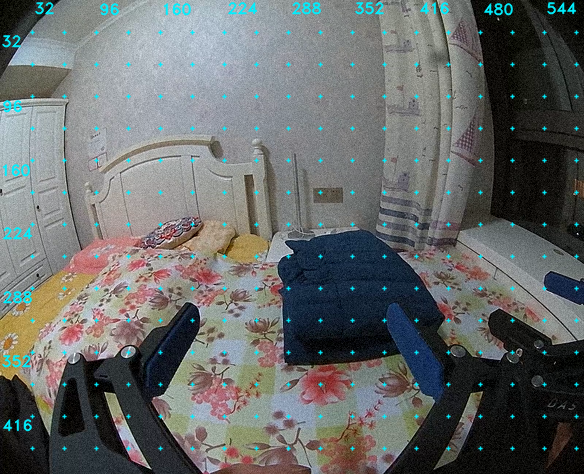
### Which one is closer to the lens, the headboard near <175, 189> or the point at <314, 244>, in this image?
The point at <314, 244>.

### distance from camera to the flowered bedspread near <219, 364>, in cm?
Depth: 31.9 centimeters.

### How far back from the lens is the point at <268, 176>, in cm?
It's about 128.8 centimeters away.

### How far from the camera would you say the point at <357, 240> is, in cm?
That's 51.9 centimeters.

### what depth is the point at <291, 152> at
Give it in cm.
Depth: 123.6 centimeters.

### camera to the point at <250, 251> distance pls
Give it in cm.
The camera is 114.6 centimeters from the point at <250, 251>.

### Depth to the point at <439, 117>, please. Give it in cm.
Maybe 62.8 centimeters.

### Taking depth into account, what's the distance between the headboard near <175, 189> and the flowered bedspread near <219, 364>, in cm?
Somewhere around 127.1 centimeters.

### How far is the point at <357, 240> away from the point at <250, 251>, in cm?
Straight line: 73.0 centimeters.

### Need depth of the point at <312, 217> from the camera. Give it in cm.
It's about 137.0 centimeters away.

